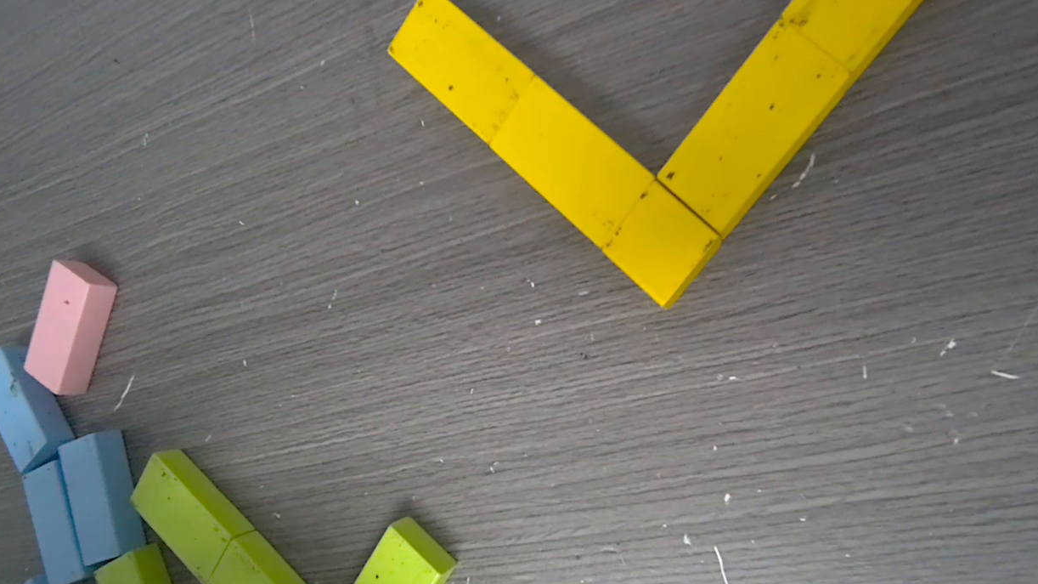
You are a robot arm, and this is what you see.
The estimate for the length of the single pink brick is 7 cm.
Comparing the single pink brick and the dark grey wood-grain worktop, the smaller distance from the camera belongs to the dark grey wood-grain worktop.
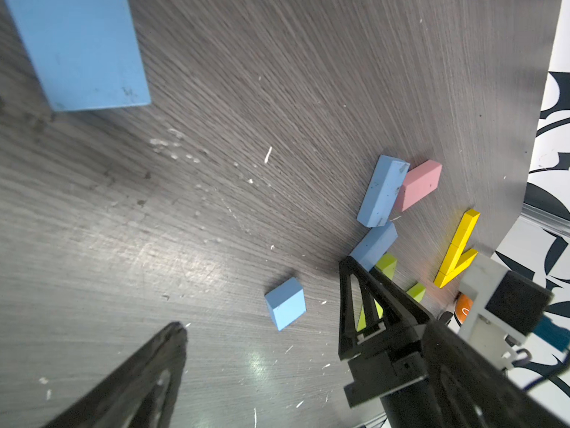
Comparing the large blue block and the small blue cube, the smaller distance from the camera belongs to the large blue block.
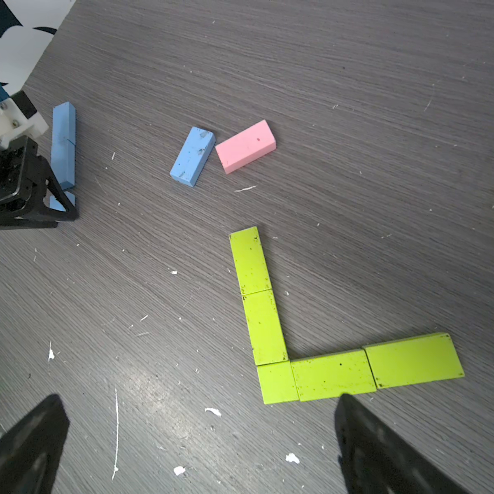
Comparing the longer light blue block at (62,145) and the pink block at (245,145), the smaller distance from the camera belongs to the pink block.
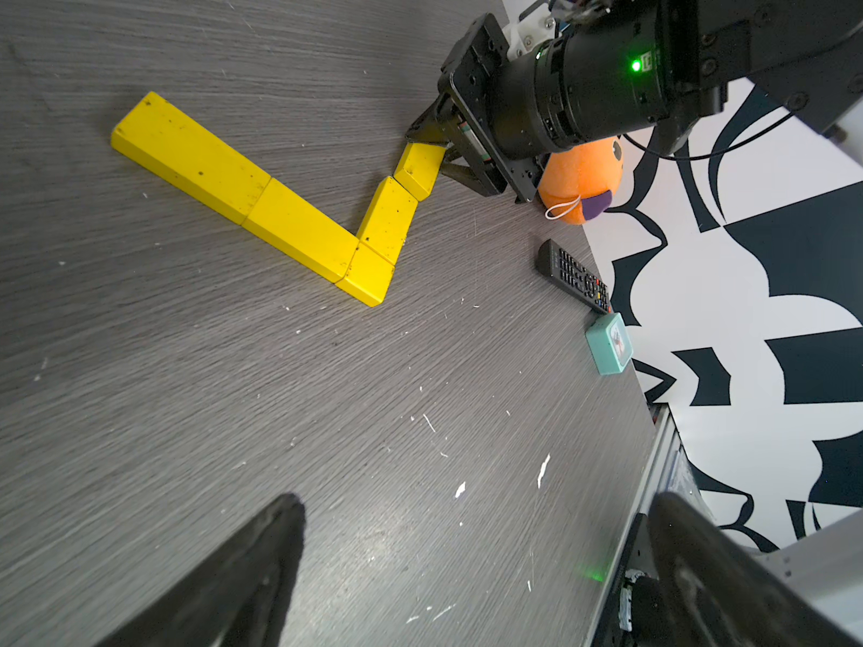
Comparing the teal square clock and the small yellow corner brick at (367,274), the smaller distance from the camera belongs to the small yellow corner brick.
